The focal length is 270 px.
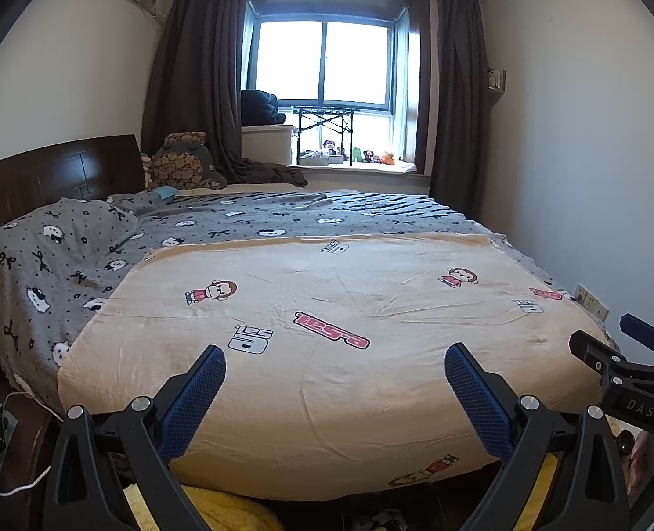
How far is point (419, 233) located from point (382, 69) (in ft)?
7.429

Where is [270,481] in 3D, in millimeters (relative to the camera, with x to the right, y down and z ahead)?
(-85, 306, 288)

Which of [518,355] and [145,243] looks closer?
[518,355]

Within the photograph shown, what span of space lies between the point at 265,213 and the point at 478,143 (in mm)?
1649

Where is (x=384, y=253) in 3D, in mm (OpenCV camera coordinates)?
(159, -33, 743)

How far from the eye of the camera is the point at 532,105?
1152mm

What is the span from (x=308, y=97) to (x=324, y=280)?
7.568ft

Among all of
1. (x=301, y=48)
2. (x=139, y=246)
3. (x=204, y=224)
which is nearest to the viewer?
(x=139, y=246)

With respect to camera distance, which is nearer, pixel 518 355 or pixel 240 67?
pixel 518 355

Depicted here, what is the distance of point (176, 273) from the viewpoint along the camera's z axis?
0.627m

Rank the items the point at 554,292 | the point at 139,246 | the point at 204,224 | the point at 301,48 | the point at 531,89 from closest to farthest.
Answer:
the point at 554,292 → the point at 139,246 → the point at 204,224 → the point at 531,89 → the point at 301,48

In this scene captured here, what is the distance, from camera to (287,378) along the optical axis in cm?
35.0

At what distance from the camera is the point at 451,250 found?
77.7cm

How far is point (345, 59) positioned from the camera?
2.083 metres

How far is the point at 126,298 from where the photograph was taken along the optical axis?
20.00 inches

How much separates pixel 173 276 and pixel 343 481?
59.3 cm

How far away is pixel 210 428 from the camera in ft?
0.930

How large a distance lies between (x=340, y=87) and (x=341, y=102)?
0.164 meters

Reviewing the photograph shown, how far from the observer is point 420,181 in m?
1.879

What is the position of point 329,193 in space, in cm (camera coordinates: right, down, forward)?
(1.1, -42.1, 154.2)

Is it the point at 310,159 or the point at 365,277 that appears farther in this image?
the point at 310,159

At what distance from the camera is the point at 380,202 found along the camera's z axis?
1374 millimetres

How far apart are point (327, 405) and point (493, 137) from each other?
2191 mm
